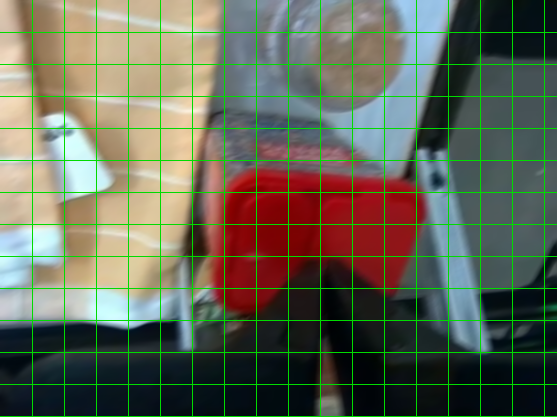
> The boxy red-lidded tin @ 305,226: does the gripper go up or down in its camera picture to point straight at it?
Up
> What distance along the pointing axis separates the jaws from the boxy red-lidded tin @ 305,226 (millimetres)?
Roughly 5 mm
